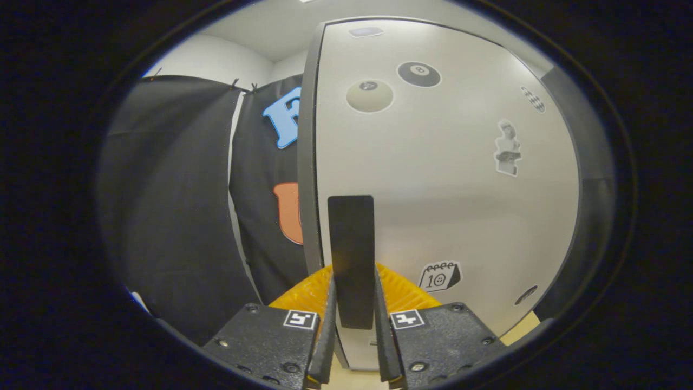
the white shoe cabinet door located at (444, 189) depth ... 13.3 cm.
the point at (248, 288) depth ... 73.9 cm.
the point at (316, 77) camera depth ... 14.1 cm.
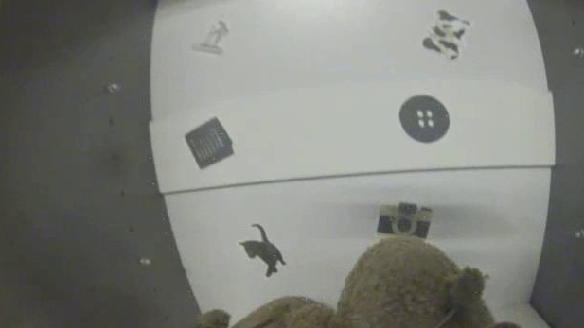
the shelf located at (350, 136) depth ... 22.8 cm.
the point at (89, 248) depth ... 17.3 cm.
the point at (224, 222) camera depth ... 25.4 cm.
